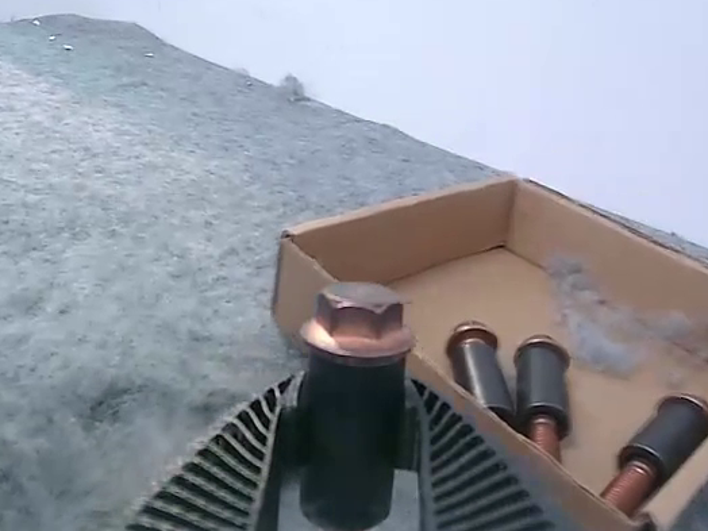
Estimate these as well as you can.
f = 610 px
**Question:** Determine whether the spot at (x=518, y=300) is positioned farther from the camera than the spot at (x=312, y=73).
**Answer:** nope

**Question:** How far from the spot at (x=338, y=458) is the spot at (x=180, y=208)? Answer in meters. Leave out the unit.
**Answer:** 0.214

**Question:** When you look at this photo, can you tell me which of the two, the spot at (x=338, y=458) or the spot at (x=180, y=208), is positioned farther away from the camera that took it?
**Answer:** spot at (x=180, y=208)

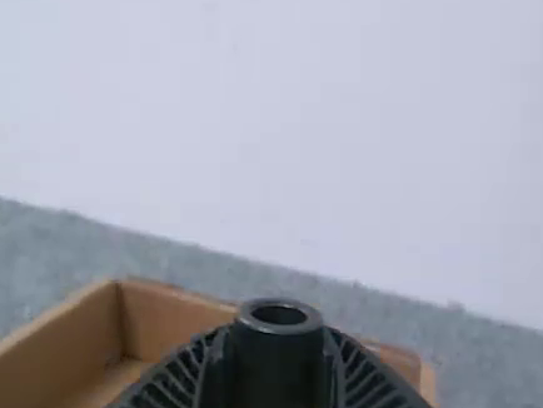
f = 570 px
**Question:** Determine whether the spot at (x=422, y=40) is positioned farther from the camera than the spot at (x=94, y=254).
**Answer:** nope

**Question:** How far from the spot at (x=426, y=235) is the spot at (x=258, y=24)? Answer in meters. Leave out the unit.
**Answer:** 0.213

